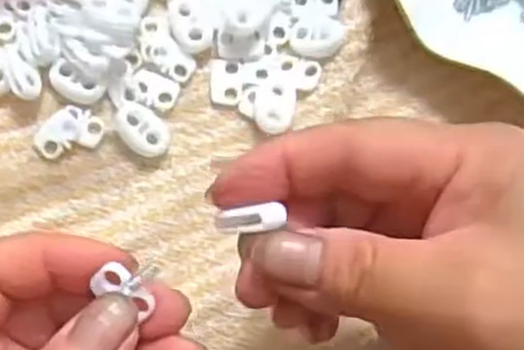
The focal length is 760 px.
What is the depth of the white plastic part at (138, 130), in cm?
29.2
